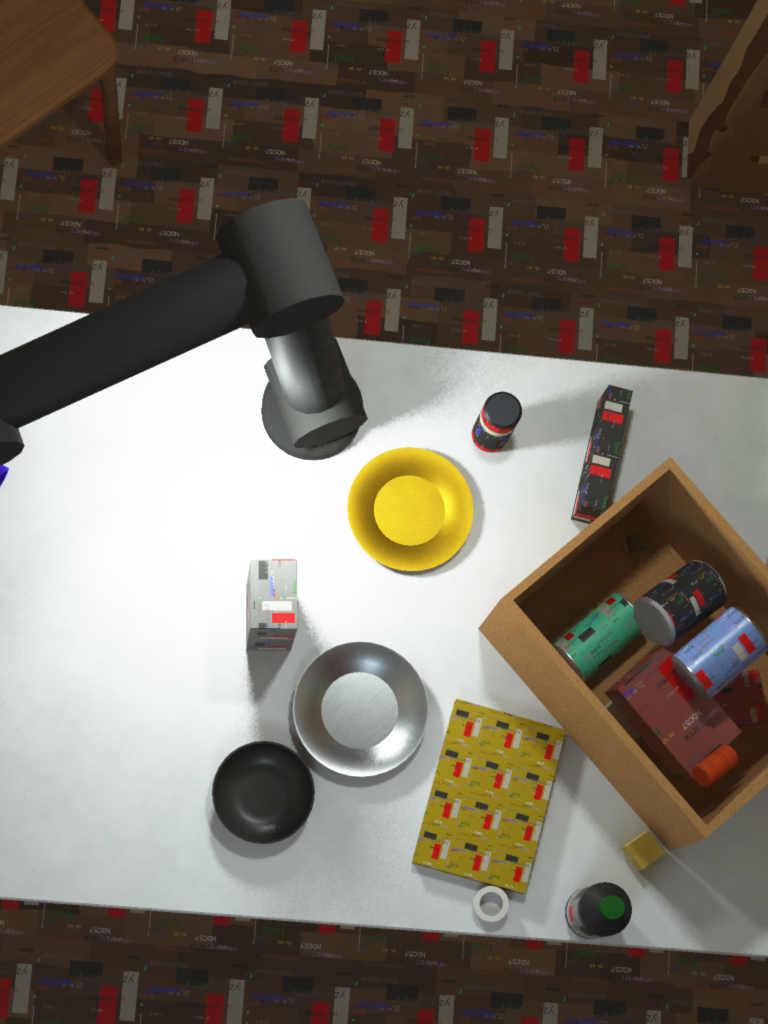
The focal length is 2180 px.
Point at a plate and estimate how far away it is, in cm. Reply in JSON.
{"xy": [360, 709], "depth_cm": 297.5}
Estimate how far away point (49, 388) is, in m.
2.381
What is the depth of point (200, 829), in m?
2.923
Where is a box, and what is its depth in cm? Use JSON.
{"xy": [671, 713], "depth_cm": 286.9}
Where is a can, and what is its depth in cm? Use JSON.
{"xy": [680, 602], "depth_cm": 285.3}
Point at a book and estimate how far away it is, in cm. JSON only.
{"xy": [489, 796], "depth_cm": 294.9}
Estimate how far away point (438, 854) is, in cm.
292.5
